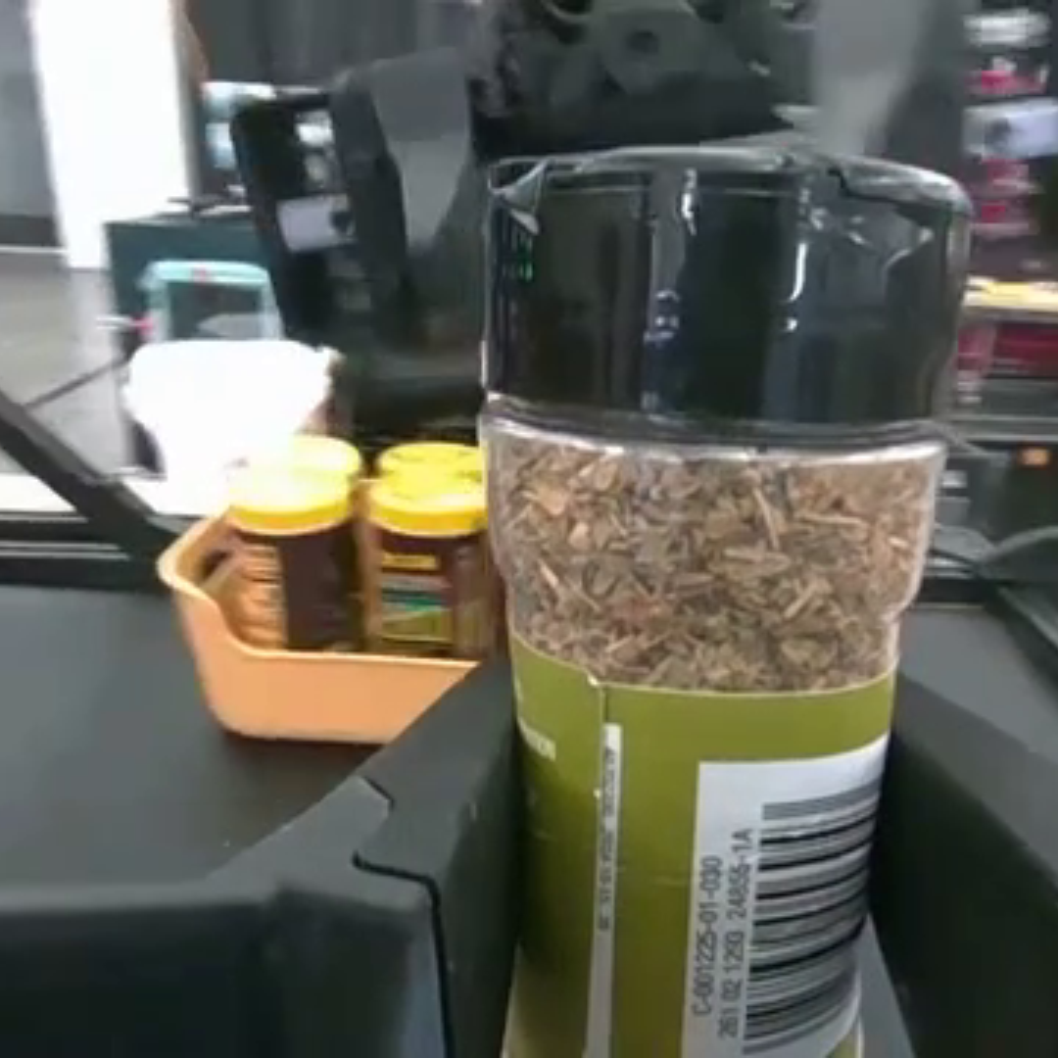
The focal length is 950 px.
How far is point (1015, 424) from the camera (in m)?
2.475
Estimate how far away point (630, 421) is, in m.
0.075
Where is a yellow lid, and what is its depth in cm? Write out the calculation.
Position in the image: (289, 501)
Endpoints: (230, 501), (348, 501)
Apparent span = 348 - 230 = 118 px
Physical span ~ 4.7 cm
Distance = focal length * physical span / apparent span = 950 * 4.7 / 118 = 37.8 cm
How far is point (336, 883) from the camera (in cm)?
5.7
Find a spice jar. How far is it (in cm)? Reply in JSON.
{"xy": [727, 295], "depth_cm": 7.2}
